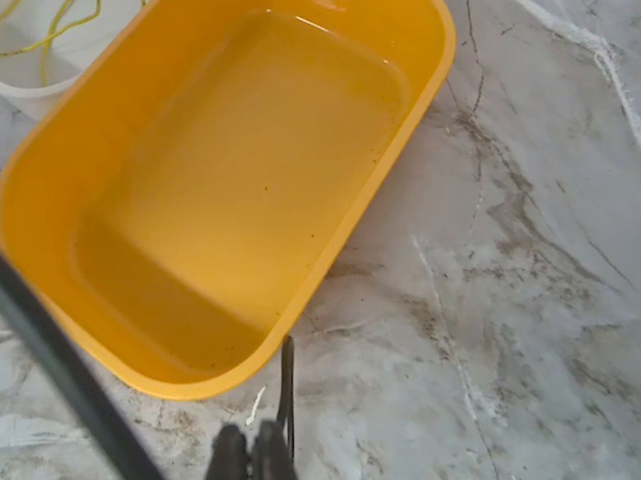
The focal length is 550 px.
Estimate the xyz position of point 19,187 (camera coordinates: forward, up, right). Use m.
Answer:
(0.266, 0.025, -0.154)

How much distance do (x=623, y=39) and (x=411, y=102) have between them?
0.142 m

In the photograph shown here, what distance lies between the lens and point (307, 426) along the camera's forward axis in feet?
0.945

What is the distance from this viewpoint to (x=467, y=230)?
1.047 ft

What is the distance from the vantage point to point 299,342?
30.1cm

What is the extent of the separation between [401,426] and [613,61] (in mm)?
242

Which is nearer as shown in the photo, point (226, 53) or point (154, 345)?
point (154, 345)

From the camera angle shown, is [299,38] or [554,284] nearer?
[554,284]

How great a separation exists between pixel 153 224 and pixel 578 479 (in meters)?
0.235

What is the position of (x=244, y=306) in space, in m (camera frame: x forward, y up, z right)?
(0.304, -0.031, -0.042)

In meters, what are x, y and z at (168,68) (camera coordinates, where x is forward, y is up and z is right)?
(0.328, 0.101, -0.096)

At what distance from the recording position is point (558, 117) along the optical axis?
0.342 metres

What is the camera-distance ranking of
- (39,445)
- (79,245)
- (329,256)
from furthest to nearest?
(79,245) > (39,445) > (329,256)

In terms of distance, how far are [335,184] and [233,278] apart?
7.7 centimetres

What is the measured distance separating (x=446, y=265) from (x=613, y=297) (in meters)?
0.079

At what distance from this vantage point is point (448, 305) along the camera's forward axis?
30.6cm

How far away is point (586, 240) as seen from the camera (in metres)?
0.316

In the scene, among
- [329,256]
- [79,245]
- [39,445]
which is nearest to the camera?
[329,256]

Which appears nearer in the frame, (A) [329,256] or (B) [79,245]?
(A) [329,256]

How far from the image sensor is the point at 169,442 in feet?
0.939

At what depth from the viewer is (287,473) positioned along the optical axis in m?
0.086

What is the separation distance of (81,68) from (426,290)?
0.265 meters

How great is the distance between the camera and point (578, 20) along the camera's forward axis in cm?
36.5
